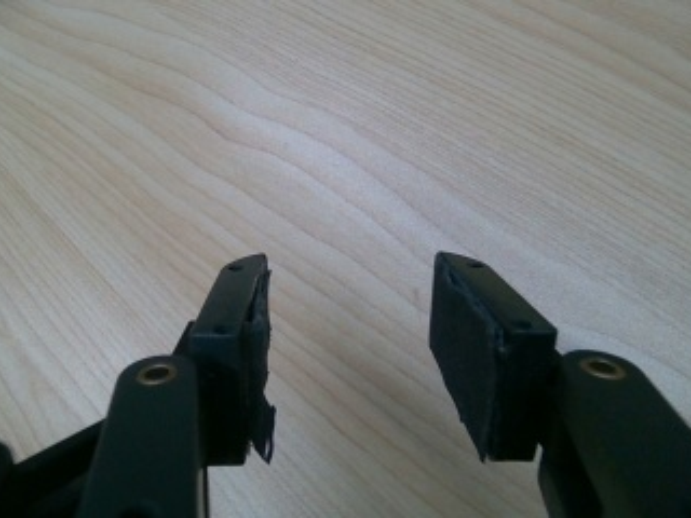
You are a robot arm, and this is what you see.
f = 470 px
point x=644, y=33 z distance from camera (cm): 18.2
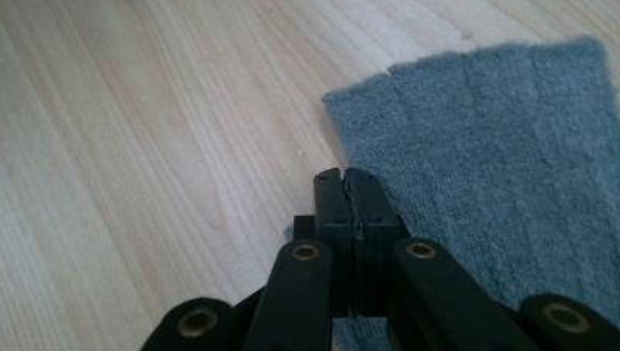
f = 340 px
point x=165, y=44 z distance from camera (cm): 13.7
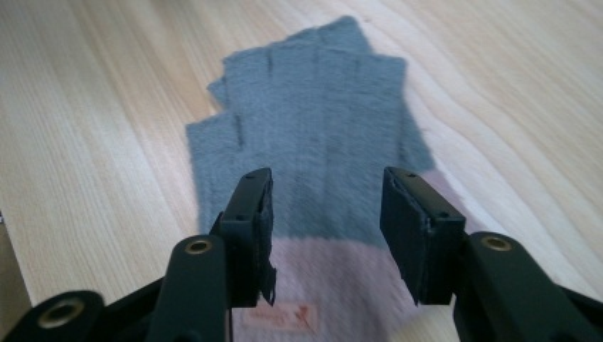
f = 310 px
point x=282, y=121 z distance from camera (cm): 16.3
